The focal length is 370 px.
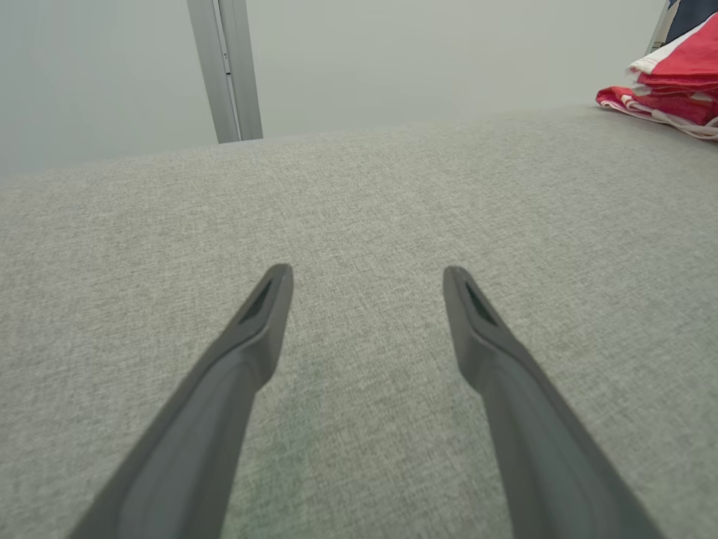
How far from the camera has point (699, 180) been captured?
0.250 meters

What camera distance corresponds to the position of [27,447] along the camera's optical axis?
0.103 m

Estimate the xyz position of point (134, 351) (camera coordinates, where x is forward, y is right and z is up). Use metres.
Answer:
(0.128, -0.080, -0.029)

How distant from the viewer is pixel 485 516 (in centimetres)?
9.6

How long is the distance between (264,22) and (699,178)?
553mm

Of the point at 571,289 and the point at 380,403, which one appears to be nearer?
the point at 380,403

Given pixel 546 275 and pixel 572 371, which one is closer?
pixel 572 371

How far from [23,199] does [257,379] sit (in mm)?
239

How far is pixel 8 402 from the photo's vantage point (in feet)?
0.370

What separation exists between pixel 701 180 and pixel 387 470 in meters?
0.300

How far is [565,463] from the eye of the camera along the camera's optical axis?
59 millimetres

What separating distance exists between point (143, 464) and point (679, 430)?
15.0 centimetres

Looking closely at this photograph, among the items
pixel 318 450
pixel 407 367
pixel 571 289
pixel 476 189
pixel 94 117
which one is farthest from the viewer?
pixel 94 117

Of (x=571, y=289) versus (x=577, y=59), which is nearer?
(x=571, y=289)

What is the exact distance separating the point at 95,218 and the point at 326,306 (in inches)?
5.68

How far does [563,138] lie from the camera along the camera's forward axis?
0.300m

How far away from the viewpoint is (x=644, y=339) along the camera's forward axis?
0.140 metres

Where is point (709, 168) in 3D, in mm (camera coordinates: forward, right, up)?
(268, 269, 78)

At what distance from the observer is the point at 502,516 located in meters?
0.096

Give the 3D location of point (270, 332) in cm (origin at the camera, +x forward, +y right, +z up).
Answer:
(8.2, -2.0, -1.4)

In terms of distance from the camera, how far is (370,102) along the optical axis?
65.8 cm

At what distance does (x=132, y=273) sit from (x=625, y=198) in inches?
10.84

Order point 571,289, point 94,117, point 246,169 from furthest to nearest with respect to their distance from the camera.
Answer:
point 94,117 > point 246,169 > point 571,289
